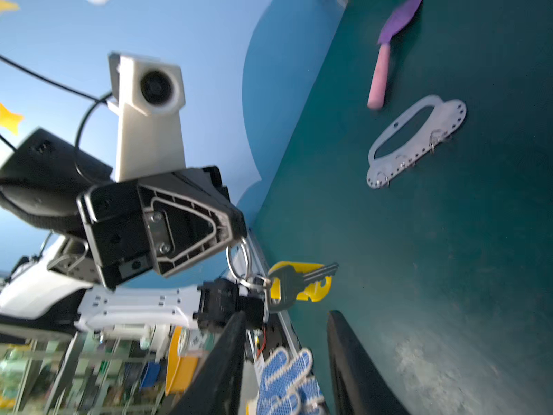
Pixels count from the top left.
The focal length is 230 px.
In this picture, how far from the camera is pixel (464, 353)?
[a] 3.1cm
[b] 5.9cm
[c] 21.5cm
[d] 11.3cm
c
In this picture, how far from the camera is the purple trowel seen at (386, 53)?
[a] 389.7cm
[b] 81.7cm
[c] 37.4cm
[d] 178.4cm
c
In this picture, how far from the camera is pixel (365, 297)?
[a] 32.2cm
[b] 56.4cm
a
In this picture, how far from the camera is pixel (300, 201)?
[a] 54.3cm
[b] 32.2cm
a
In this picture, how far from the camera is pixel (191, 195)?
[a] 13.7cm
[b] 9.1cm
a
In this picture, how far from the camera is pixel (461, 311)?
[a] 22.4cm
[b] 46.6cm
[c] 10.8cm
a
